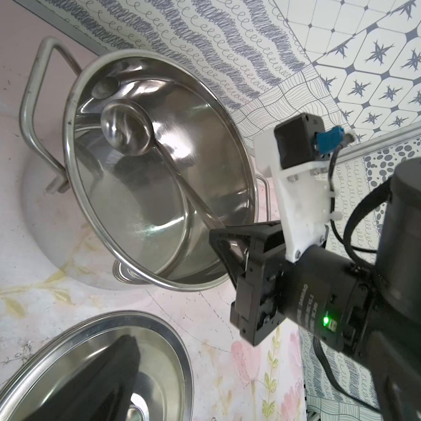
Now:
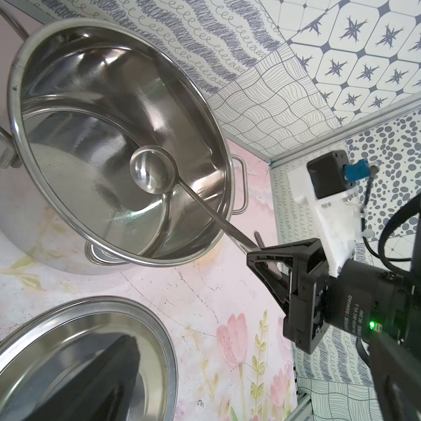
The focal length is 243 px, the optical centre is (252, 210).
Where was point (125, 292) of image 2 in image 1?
[147, 307]
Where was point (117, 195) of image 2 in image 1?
[142, 210]
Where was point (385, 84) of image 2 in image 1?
[407, 105]
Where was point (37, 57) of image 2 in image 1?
[87, 89]
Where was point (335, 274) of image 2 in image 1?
moved
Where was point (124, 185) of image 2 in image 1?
[150, 200]
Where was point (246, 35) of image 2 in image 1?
[273, 56]
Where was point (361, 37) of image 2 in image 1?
[386, 60]
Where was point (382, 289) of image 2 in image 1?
moved
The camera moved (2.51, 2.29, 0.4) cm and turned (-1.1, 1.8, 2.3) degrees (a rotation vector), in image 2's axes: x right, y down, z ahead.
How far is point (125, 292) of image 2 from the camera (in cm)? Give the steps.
Same point in image 1: (147, 307)
Lens distortion: small, but non-square pixels can throw off triangulation
Depth: about 37.6 cm
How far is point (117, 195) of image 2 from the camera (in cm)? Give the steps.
Same point in image 1: (142, 210)
Lens distortion: small
Corrected for the turn = (142, 210) rotated by (1.1, -1.8, -2.3) degrees = (133, 210)
Shift in x = 133 - 117 = 16 px
Pixels from centre = 133 - 252 = -119 px
Depth = (focal length * move right - pixels from centre * move ahead) / shift = (243 * 2.51 - (-119) * 0.4) / 16 = (609.93 - (-47.6)) / 16 = 657.53 / 16 = 41.1 cm
